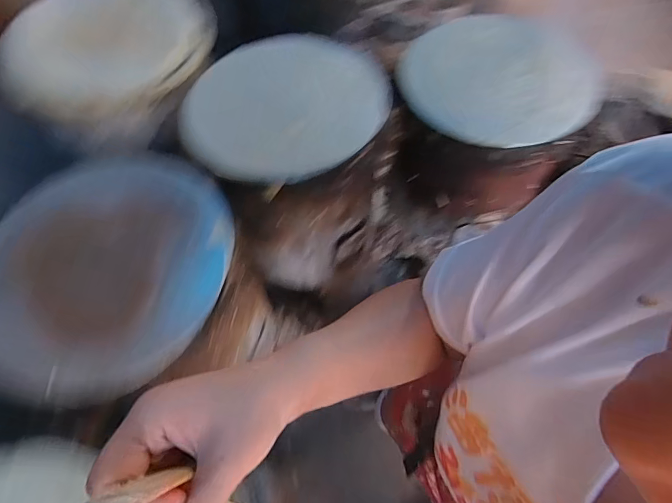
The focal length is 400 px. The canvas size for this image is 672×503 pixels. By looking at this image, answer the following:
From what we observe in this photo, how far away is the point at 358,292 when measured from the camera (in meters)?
1.746

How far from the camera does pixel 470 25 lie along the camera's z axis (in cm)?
90.2

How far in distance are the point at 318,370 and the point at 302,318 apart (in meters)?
1.303

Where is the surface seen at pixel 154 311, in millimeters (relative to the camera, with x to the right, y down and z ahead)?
(-265, 88, 582)

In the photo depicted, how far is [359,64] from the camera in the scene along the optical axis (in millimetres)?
794

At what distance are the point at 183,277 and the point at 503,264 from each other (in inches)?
19.37

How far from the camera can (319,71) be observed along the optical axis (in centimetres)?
78.3

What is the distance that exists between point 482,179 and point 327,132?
1.101 ft

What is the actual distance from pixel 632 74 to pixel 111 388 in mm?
1272

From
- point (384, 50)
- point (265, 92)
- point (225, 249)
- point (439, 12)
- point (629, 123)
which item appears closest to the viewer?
point (225, 249)

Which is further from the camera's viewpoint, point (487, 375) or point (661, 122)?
point (661, 122)

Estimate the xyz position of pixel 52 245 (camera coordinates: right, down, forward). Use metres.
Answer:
(-0.430, -0.008, 0.606)

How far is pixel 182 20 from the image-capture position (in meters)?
0.916

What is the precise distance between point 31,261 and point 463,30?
0.945 meters

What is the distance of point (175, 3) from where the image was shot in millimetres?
921

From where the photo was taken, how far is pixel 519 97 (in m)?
0.796

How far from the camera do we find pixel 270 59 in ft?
2.605

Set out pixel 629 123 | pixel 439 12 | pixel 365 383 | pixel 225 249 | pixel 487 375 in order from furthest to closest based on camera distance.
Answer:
1. pixel 439 12
2. pixel 629 123
3. pixel 225 249
4. pixel 365 383
5. pixel 487 375

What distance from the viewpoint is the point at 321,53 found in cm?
81.4

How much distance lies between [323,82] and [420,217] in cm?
44.2

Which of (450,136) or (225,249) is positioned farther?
(450,136)

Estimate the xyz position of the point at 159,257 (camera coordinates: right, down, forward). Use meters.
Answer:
(-0.277, 0.009, 0.626)

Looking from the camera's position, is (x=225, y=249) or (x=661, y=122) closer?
(x=225, y=249)
